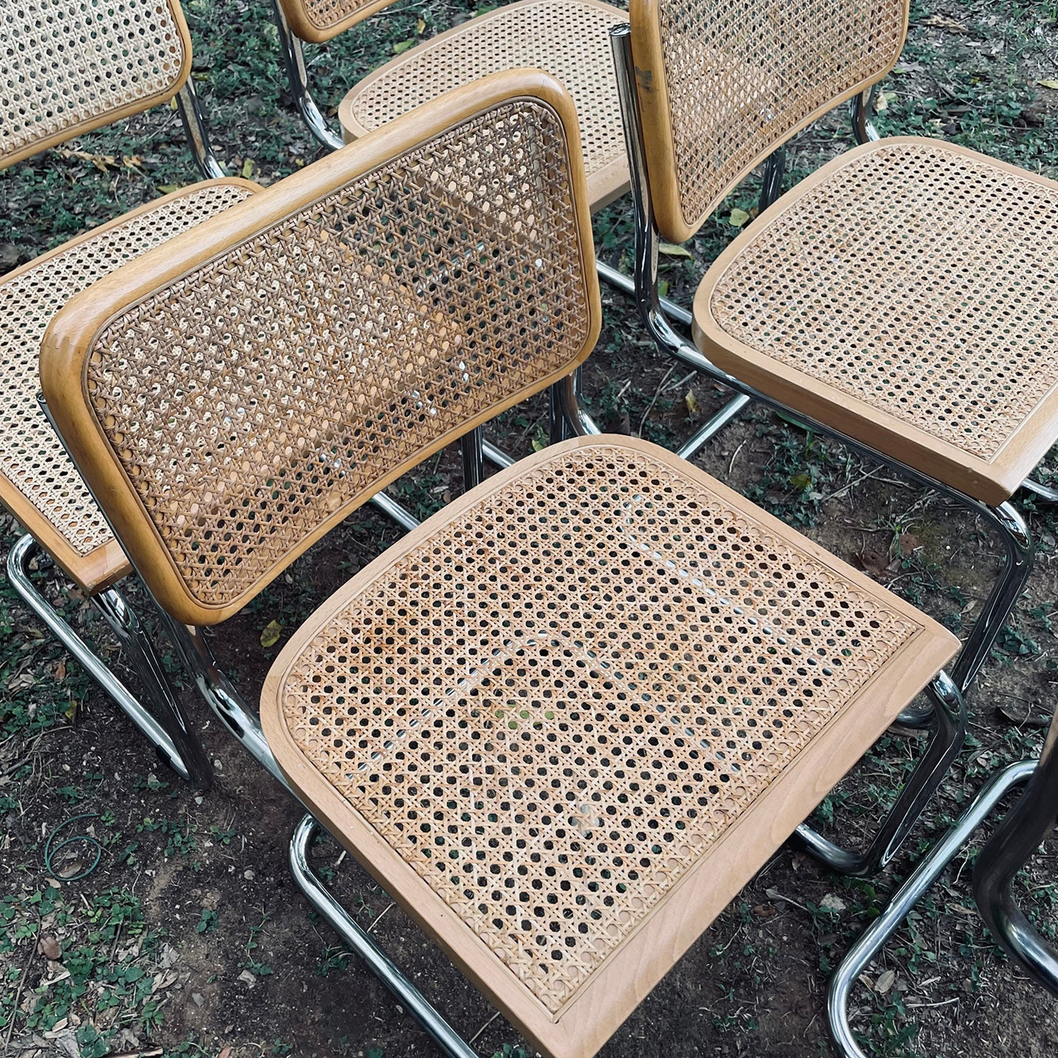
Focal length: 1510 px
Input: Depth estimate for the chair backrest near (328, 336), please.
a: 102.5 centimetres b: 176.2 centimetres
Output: a
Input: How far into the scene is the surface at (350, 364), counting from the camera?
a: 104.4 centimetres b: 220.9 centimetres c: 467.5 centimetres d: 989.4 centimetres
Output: a
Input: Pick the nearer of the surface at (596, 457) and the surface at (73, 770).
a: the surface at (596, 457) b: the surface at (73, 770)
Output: a
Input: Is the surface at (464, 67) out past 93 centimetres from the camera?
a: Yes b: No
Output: a
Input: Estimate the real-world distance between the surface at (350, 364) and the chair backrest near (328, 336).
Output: 2.8 centimetres
